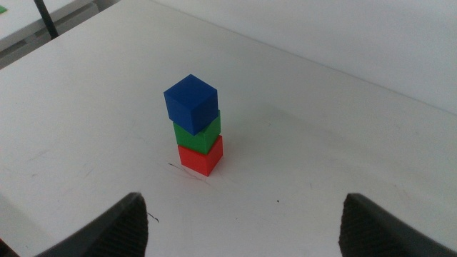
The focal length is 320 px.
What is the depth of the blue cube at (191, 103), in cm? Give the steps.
Actual size: about 7.3 cm
Edges: (171, 119), (213, 88)
Size in the image = sqrt((213 - 171)^2 + (119 - 88)^2) = 52 px
Distance = focal length * actual size / size in the image = 320 * 7.3 / 52 = 44.9 cm
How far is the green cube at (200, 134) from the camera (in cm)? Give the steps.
Actual size: about 6.6 cm
Edges: (177, 141), (220, 130)
Size in the image = sqrt((220 - 177)^2 + (141 - 130)^2) = 44 px
Distance = focal length * actual size / size in the image = 320 * 6.6 / 44 = 48.0 cm
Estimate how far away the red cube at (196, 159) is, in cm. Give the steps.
Actual size: about 6.8 cm
Edges: (181, 163), (222, 153)
Size in the image = sqrt((222 - 181)^2 + (163 - 153)^2) = 42 px
Distance = focal length * actual size / size in the image = 320 * 6.8 / 42 = 51.8 cm
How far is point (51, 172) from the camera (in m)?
0.520
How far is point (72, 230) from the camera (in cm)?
45.6
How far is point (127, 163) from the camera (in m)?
0.528
